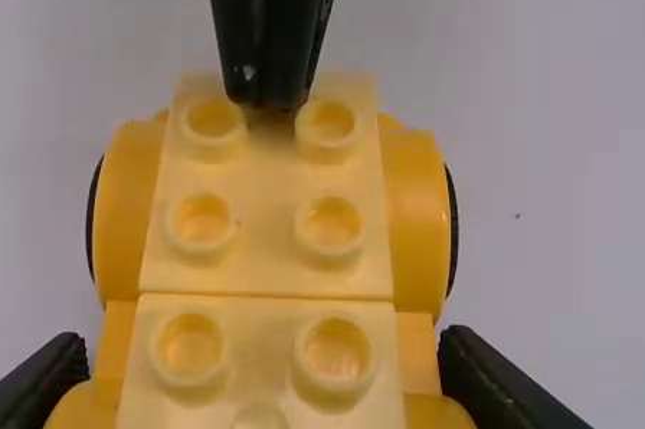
Input: Say whether the block at (255, 396) is less than 2 centimetres from the pincer tips. Format: JSON
Output: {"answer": false}
